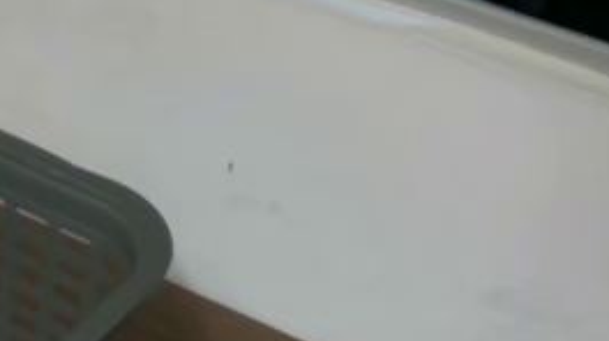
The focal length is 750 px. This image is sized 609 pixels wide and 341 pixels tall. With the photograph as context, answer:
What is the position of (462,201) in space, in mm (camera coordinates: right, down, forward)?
(135, 28, 669)

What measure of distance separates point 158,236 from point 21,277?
6.04 inches

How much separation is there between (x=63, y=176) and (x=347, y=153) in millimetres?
288

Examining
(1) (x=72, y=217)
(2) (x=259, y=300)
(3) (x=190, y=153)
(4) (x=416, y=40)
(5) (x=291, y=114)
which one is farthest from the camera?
(2) (x=259, y=300)

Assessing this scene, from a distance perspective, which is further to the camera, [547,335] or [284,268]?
[284,268]

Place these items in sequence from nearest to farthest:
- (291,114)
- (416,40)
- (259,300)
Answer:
1. (416,40)
2. (291,114)
3. (259,300)

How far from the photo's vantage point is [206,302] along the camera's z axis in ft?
2.66

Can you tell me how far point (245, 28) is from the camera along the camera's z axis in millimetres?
665

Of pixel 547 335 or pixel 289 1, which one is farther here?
pixel 547 335

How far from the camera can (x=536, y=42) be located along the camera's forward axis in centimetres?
60.8

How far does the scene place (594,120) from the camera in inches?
23.77

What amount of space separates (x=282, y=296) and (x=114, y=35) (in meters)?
0.31

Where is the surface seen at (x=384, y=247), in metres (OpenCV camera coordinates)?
(0.073, 0.074, 0.717)

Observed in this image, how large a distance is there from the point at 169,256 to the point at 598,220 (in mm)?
377

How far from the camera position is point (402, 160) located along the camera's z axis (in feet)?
2.20

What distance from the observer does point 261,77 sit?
0.68 meters

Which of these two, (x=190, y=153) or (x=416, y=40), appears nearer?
(x=416, y=40)

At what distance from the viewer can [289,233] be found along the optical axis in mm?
746

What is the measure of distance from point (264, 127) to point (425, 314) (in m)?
0.24

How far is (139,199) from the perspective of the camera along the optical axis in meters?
0.47

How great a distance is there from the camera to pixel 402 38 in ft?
2.05

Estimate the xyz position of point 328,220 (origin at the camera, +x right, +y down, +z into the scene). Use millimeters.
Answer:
(21, 49, 725)

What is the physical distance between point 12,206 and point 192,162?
27.0cm
